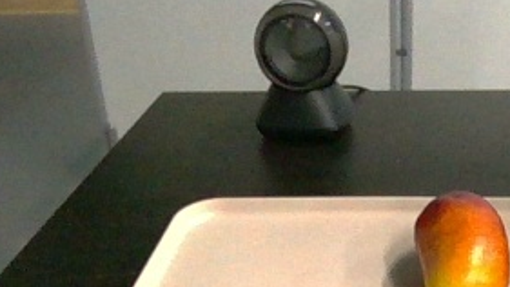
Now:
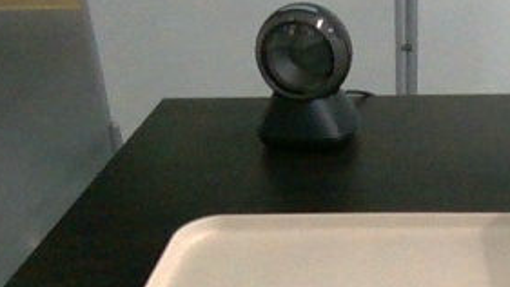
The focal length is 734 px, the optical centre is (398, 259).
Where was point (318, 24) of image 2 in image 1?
[315, 17]
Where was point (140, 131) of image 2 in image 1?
[140, 122]
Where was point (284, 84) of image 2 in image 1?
[281, 75]
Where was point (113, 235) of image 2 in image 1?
[115, 216]
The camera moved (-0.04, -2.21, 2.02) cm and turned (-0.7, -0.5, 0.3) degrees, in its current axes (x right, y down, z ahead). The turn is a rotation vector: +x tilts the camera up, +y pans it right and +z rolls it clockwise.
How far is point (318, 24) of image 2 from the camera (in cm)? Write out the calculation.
In image 1: (315, 17)
Lens distortion: small
Corrected for the turn = (315, 17) rotated by (0.7, 0.5, -0.3) degrees = (320, 8)
Disparity in y = 8 - 24 = -16 px
Pixels from centre = 8 - 259 = -251 px
Depth = (focal length * move down - pixels from centre * move ahead) / disparity = (734 * (-2.21) - (-251) * 2.02) / (-16) = (-1622.14 - (-507.02)) / (-16) = -1115.12 / (-16) = 69.7 cm
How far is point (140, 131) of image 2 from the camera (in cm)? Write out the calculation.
In image 1: (140, 122)
Lens distortion: small
Corrected for the turn = (140, 122) rotated by (0.7, 0.5, -0.3) degrees = (146, 114)
Disparity in y = 114 - 131 = -17 px
Pixels from centre = 114 - 259 = -145 px
Depth = (focal length * move down - pixels from centre * move ahead) / disparity = (734 * (-2.21) - (-145) * 2.02) / (-17) = (-1622.14 - (-292.9)) / (-17) = -1329.24 / (-17) = 78.2 cm
